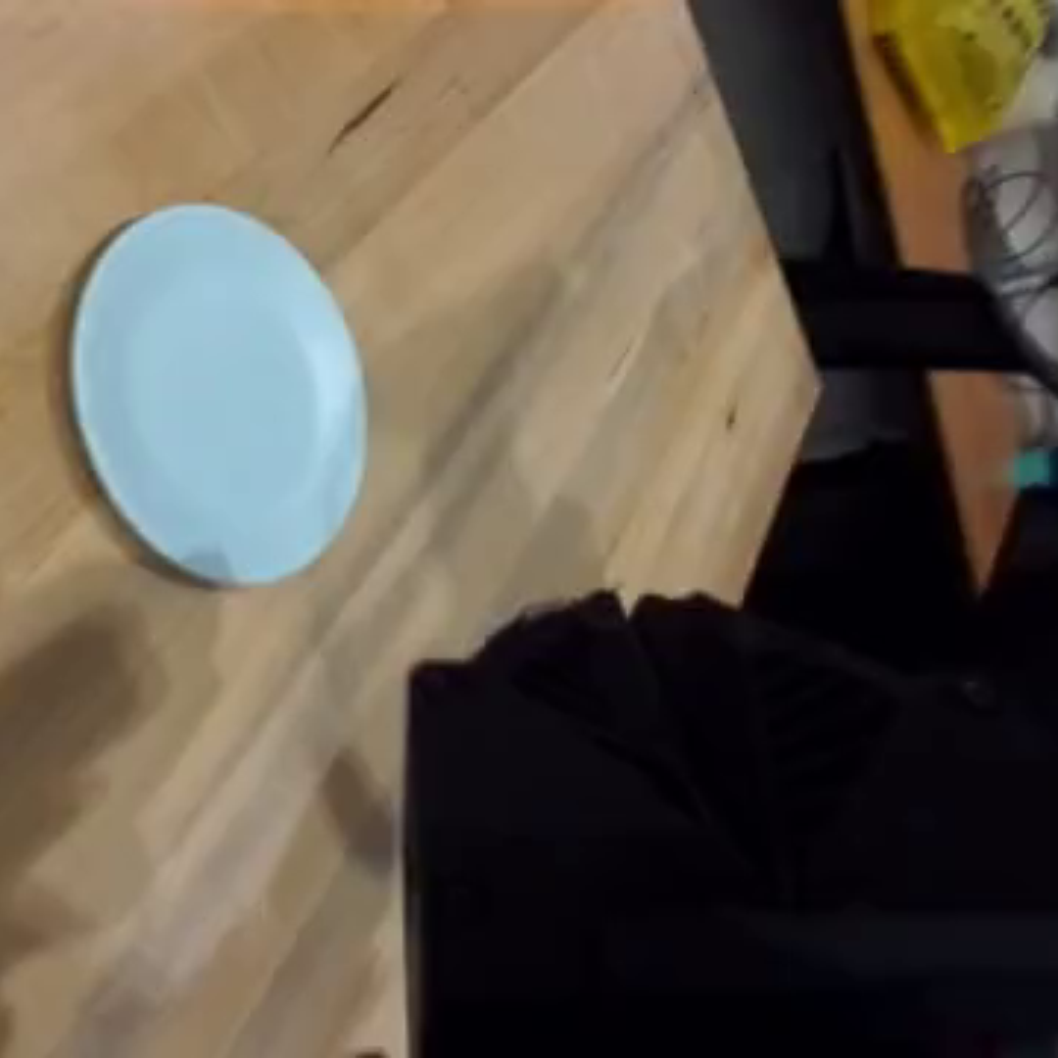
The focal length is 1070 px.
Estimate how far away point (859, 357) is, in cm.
114.2
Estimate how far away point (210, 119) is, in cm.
33.7
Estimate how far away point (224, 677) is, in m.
0.32
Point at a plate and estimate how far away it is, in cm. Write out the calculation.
Pixel: (218, 380)
Endpoints: (218, 207), (218, 583)
Apparent size = 583 − 207 = 376 px
Real size ≈ 11.4 cm
Depth = focal length × real size ÷ apparent size = 1070 × 11.4 ÷ 376 = 32.4 cm
